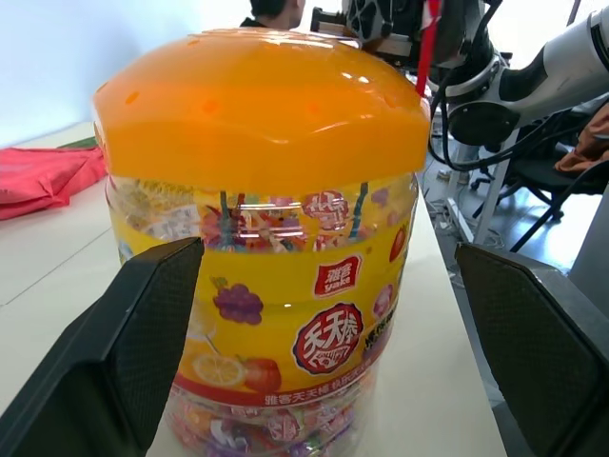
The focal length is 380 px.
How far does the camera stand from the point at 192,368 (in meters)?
0.13

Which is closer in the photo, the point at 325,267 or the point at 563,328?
the point at 563,328

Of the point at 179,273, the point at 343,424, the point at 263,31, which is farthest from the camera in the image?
the point at 343,424

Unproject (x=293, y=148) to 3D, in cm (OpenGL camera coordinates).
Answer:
(-0.3, 2.0, -9.4)

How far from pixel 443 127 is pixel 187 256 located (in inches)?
13.70

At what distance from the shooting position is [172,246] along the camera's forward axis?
0.288 ft

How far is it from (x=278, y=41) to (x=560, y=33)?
325 millimetres

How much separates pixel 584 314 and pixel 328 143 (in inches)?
2.56

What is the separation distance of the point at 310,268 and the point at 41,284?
30.7 cm

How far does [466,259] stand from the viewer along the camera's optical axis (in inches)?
3.91

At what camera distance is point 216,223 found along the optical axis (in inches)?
4.17

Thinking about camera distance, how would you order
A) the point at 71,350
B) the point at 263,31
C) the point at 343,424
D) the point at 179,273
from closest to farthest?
the point at 71,350 < the point at 179,273 < the point at 263,31 < the point at 343,424

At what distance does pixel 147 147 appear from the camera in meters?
0.10

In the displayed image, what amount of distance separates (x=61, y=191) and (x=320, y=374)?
44.9 centimetres

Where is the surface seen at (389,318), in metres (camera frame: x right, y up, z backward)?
(0.034, -0.036, -0.149)

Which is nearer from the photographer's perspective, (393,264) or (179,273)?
(179,273)

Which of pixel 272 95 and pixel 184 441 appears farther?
pixel 184 441

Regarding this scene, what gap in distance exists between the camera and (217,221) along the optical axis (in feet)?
0.35

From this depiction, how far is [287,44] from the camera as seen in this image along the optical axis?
11.6cm

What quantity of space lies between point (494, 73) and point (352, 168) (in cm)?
30.8

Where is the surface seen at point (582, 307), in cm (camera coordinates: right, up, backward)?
(4.8, -1.4, -6.4)

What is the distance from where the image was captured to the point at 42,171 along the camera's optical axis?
446 mm

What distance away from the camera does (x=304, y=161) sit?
0.315ft
